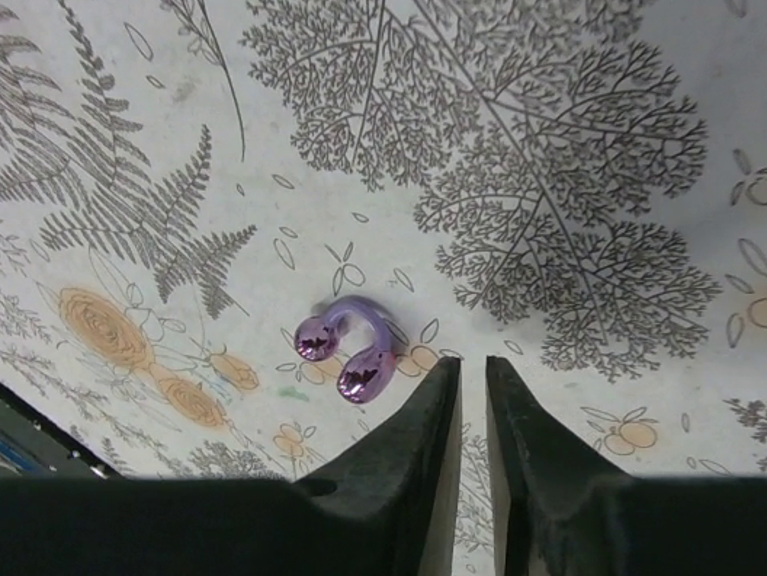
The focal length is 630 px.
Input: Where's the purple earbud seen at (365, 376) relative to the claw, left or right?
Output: left
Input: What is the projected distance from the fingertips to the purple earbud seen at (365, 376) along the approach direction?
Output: approx. 0.013 m
